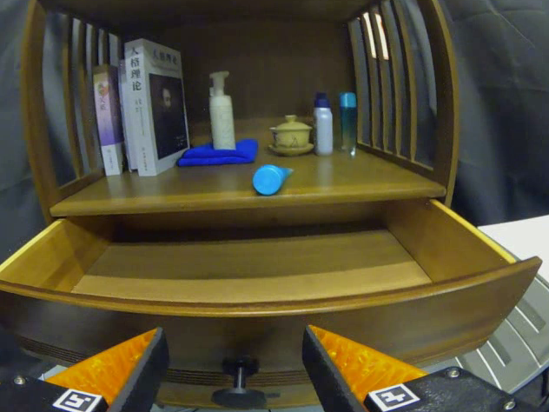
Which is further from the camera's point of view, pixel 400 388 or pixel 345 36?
pixel 345 36

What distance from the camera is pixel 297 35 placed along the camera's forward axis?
549 millimetres

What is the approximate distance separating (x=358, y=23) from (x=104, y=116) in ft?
1.922

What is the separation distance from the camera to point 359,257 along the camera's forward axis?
0.398 m

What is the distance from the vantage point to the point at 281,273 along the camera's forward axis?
1.188 ft

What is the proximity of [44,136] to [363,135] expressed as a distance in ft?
1.977

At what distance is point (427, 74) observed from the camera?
2.653 feet

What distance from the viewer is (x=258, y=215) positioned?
482mm

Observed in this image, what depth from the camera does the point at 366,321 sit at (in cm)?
13.9

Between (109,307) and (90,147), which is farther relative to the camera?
(90,147)

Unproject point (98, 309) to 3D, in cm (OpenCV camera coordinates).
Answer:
(-9.9, 6.9, 13.1)

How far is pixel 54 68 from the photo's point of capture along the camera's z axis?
2.164 ft

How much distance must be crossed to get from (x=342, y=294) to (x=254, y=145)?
0.375 meters

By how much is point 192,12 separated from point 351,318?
63.9 cm

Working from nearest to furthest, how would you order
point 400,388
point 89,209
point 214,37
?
point 400,388 < point 89,209 < point 214,37

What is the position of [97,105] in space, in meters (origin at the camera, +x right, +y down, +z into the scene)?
(-0.300, -0.208, 0.399)

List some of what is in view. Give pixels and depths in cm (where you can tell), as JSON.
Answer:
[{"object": "white appliance", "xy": [543, 290]}, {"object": "blue bottle", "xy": [269, 178], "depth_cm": 30.5}, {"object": "folded blue cloth", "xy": [219, 153], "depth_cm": 48.1}, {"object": "saucer", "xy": [292, 152], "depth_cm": 52.1}, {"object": "countertop", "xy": [188, 189], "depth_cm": 34.3}, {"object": "teal bottle", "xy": [349, 120], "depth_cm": 53.9}]

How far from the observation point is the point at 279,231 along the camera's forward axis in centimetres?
47.6
